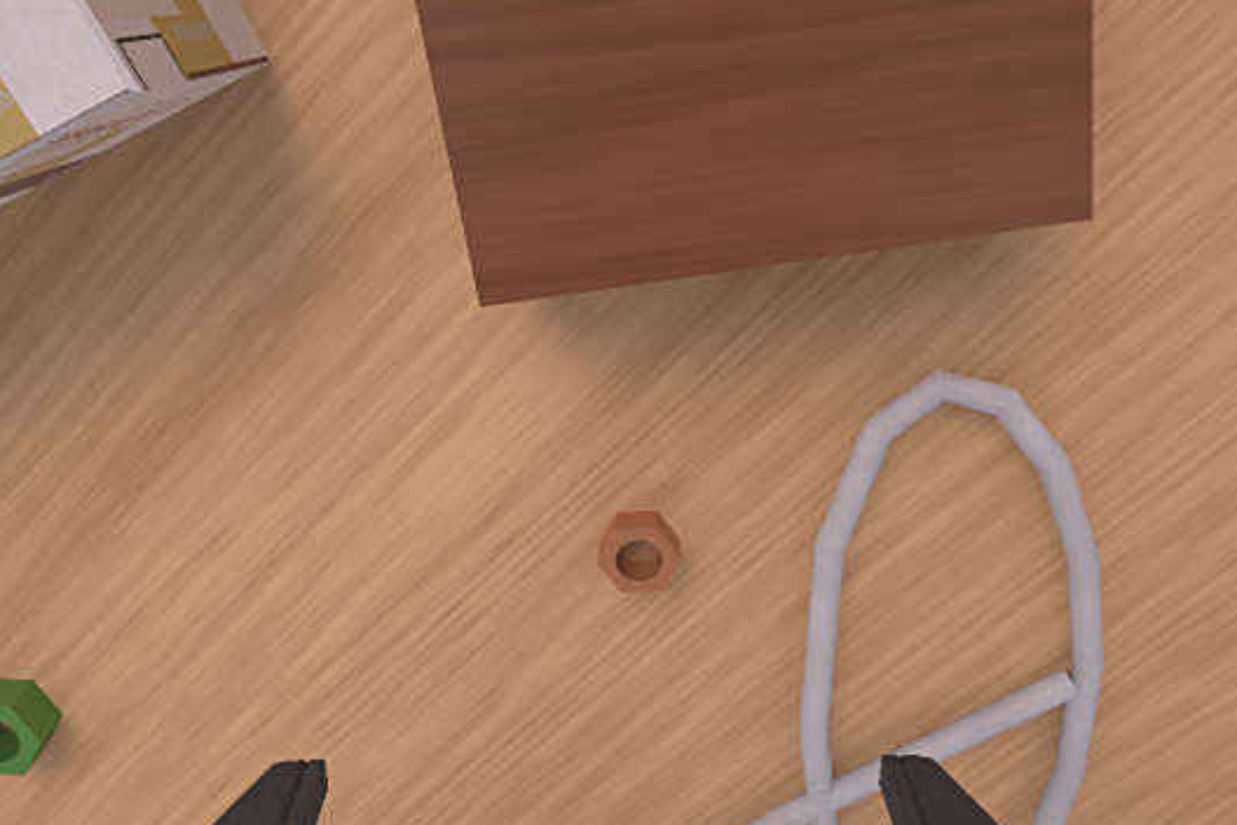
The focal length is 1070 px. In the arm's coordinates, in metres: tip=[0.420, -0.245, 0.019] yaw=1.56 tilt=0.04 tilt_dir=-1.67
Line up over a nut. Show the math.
Nut: at (633, 570)
Spot straight below the gripper: (619, 542)
Gap right in the picture ~ 0.002 m
Gap up in the picture ~ -0.003 m
Picture right, in the arm's axes = (cos(yaw), sin(yaw)) = (cos(1.56), sin(1.56)) = (0.011, 1.000)
Picture up, in the arm's axes = (-sin(yaw), cos(yaw)) = (-1.000, 0.011)
Move = gap right * picture right + gap up * picture up = 0.002 * (0.011, 1.000) + (-0.003) * (-1.000, 0.011) = (0.003, 0.002) m
Target = tip + move = (0.420, -0.245) + (0.003, 0.002) = (0.423, -0.243) m
Length of the move = sqrt(0.003**2 + 0.002**2) = 0.004 m
Lined up already (within 0.02 m)? 0.004 < 0.02, so yes
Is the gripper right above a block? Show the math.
Block: at (767, 62)
Spot straight below the gripper: (619, 542)
Gap right in the picture ~ 0.018 m
Gap up in the picture ~ 0.088 m
Picture right, in the arm's axes = (cos(yaw), sin(yaw)) = (cos(1.56), sin(1.56)) = (0.011, 1.000)
Picture up, in the arm's axes = (-sin(yaw), cos(yaw)) = (-1.000, 0.011)
Move = gap right * picture right + gap up * picture up = 0.018 * (0.011, 1.000) + 0.088 * (-1.000, 0.011) = (-0.088, 0.019) m
Target = tip + move = (0.420, -0.245) + (-0.088, 0.019) = (0.332, -0.226) m
Length of the move = sqrt((-0.088)**2 + 0.019**2) = 0.090 m
Lined up (within 0.02 m)? 0.090 >= 0.02, so no
